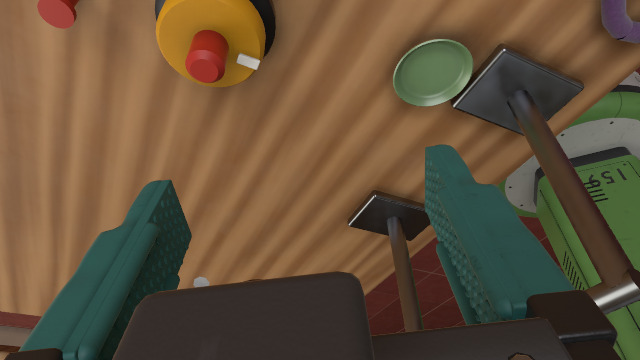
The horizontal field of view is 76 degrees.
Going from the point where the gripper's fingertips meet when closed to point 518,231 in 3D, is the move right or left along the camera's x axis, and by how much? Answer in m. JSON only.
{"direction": "right", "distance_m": 0.057}

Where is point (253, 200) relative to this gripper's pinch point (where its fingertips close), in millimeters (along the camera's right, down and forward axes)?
(-74, 20, 336)

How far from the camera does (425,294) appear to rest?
2.51m

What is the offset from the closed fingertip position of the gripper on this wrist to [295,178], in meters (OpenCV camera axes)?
(-0.021, -0.007, 0.308)

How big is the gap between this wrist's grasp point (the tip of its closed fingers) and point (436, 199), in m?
0.05

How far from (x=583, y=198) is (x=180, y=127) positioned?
350mm

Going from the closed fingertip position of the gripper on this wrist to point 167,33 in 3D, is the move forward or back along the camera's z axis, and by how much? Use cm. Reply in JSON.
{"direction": "forward", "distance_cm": 12.4}

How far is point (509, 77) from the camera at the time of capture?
35.7cm

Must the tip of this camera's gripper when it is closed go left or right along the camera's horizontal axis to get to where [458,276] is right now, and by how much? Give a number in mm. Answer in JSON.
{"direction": "right", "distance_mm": 49}

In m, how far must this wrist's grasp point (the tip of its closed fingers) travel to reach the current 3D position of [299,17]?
0.21

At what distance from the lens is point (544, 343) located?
0.07 metres

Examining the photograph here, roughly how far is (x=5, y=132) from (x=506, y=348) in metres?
0.48

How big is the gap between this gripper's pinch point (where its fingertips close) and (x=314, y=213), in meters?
0.36

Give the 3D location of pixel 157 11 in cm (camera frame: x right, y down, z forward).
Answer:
(-12.0, -12.5, 30.1)

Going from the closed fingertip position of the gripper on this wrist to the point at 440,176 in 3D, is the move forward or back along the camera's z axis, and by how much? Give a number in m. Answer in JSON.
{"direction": "back", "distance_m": 0.027}

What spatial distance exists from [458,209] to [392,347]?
57mm

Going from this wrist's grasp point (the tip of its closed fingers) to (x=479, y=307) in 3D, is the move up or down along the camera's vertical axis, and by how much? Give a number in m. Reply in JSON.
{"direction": "down", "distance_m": 0.028}

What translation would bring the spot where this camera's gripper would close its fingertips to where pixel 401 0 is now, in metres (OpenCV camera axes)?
(0.070, -0.144, 0.156)

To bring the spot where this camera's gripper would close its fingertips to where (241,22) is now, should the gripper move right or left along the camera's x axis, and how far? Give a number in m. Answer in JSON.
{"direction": "left", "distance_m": 0.046}

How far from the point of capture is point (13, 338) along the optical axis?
8.632 feet
